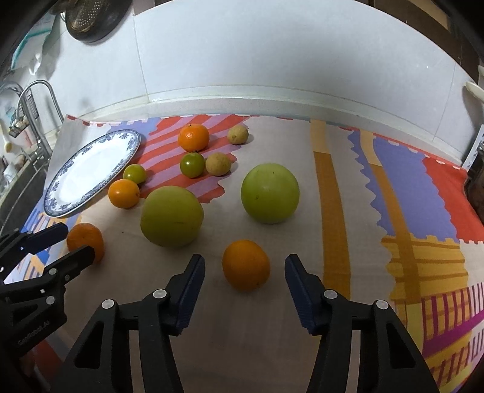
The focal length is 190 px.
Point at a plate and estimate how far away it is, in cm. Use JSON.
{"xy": [98, 163], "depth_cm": 24.3}
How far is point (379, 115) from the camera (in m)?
0.229
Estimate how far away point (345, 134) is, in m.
0.254
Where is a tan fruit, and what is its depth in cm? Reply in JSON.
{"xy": [217, 164], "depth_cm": 19.1}
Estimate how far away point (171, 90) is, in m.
0.282
